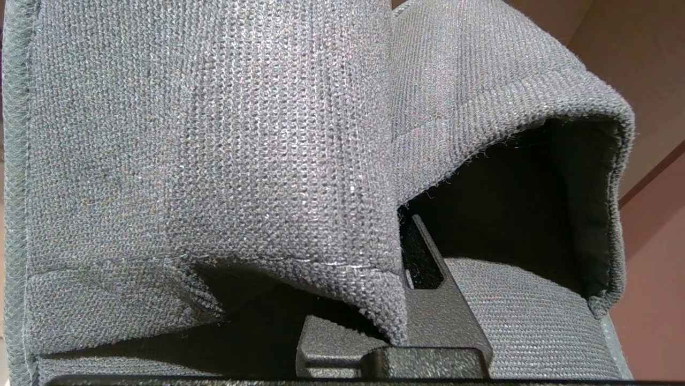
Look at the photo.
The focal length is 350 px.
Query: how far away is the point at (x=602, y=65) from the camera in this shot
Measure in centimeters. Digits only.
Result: 78.7
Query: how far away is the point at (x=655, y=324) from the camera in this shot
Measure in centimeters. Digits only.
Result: 58.4
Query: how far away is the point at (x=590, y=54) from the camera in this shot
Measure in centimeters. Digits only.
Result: 84.4
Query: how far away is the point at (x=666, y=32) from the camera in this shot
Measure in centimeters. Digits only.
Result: 62.9
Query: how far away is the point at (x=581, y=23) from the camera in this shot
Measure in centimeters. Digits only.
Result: 90.3
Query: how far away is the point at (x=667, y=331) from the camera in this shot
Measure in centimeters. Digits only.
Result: 56.2
